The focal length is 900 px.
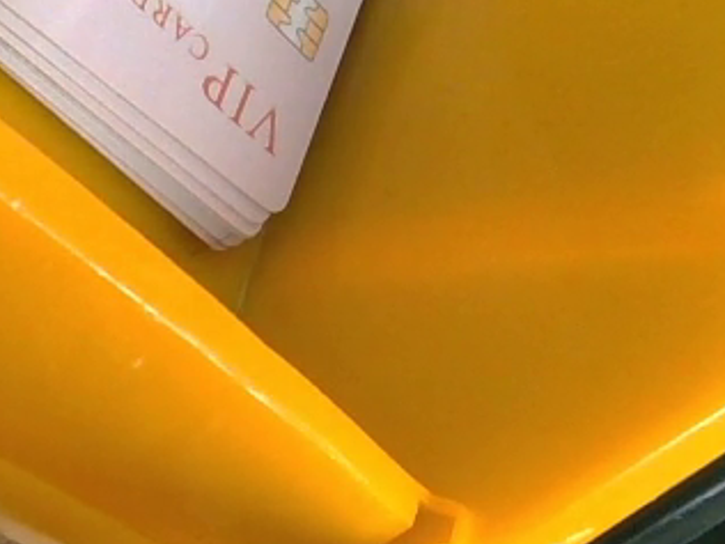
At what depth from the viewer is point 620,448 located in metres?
0.092

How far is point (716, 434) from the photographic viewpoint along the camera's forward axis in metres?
0.093

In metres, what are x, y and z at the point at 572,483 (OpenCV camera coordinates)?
(0.021, 0.021, 0.092)

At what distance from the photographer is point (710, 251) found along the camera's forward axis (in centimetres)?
9.9

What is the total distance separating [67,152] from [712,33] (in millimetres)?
80

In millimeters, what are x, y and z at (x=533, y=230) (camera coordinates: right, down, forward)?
(20, -5, 112)

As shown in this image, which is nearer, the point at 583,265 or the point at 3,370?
the point at 3,370

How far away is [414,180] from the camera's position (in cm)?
12.7

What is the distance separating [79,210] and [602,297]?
0.205 ft

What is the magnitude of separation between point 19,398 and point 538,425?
56mm

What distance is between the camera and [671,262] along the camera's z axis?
101 millimetres

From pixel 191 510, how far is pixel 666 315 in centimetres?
5.3

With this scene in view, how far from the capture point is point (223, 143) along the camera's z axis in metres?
0.122

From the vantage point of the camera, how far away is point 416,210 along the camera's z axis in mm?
124

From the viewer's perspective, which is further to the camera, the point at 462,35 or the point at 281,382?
the point at 462,35

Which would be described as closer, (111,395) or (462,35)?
(111,395)

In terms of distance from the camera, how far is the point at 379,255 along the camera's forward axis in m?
0.122

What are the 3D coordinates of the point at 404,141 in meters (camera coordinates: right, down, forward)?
(0.006, -0.019, 0.132)

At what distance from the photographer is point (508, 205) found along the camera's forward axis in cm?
11.6

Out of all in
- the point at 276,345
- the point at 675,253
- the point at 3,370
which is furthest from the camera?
the point at 276,345

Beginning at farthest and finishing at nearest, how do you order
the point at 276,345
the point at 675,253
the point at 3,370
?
1. the point at 276,345
2. the point at 675,253
3. the point at 3,370

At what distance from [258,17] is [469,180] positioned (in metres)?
0.037
